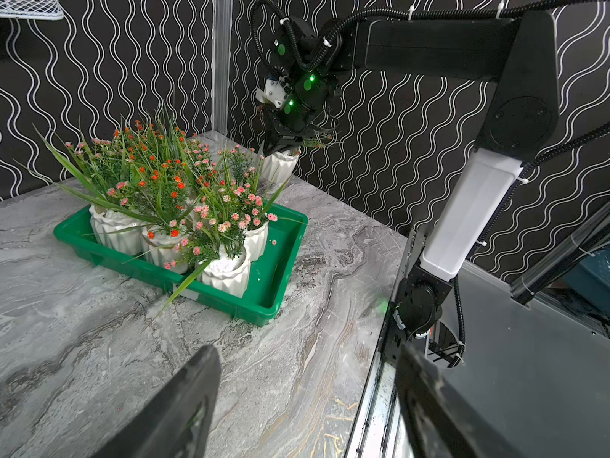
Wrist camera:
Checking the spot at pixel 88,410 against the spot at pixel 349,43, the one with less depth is the spot at pixel 88,410.
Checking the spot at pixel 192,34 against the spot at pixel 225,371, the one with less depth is the spot at pixel 225,371.
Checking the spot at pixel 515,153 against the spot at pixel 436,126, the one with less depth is the spot at pixel 515,153.
